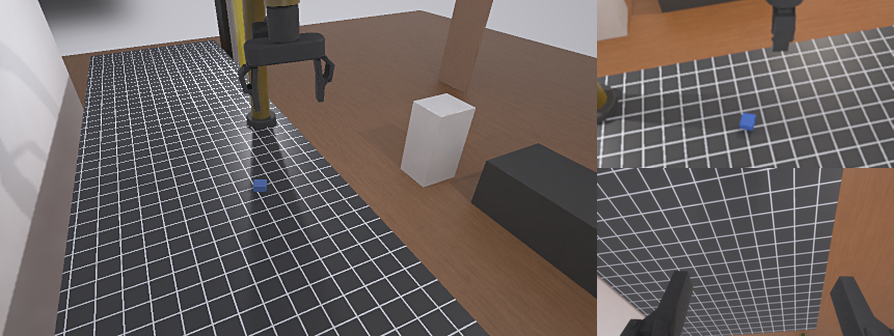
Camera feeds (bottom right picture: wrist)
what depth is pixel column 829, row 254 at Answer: 159.8cm.
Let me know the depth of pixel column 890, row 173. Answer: 112.4cm.
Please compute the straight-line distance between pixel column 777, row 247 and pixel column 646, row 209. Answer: 27.6cm.
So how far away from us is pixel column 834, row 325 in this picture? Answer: 251.6cm.
